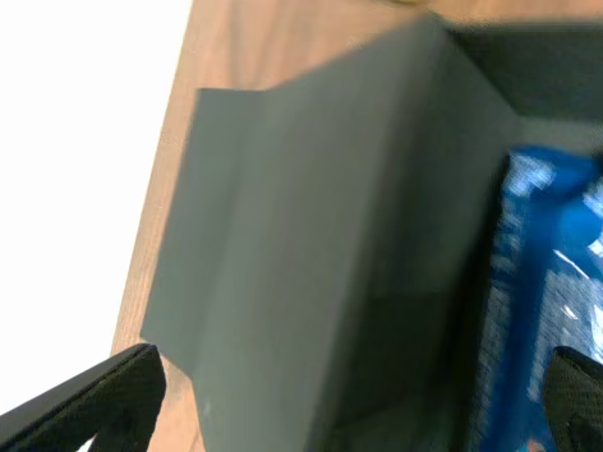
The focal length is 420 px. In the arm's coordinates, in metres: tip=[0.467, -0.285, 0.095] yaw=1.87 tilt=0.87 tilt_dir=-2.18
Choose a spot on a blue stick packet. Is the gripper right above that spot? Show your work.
Blue stick packet: pixel (574, 262)
Where the gripper would land: (481, 342)
Offset right in the image ≈ 0.041 m
Offset up in the image ≈ 0.028 m
Image right, in the arm's axes = (cos(yaw), sin(yaw)) = (cos(1.87), sin(1.87)) = (-0.295, 0.956)
Image up, in the arm's axes = (-sin(yaw), cos(yaw)) = (-0.956, -0.295)
Move = offset right × image right + offset up × image up = 0.041 × (-0.295, 0.956) + 0.028 × (-0.956, -0.295) = (-0.039, 0.031) m
New position = tip + move = (0.467, -0.285) + (-0.039, 0.031) = (0.428, -0.254) m
Length of the move = √((-0.039)² + 0.031²) = 0.050 m
Lined up (within 0.02 m)? 0.050 ≥ 0.02, so no
